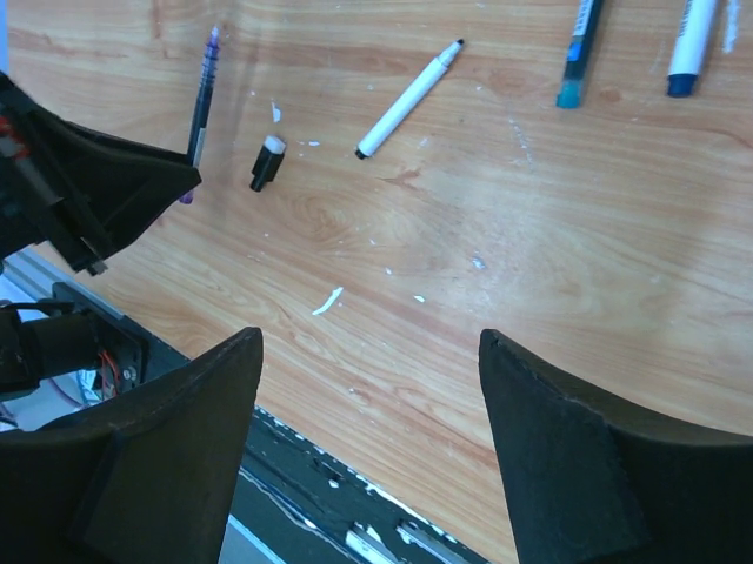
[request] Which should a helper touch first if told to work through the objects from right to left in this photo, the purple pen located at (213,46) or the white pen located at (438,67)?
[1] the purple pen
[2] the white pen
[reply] 2
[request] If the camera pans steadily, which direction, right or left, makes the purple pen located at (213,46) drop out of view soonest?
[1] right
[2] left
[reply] 1
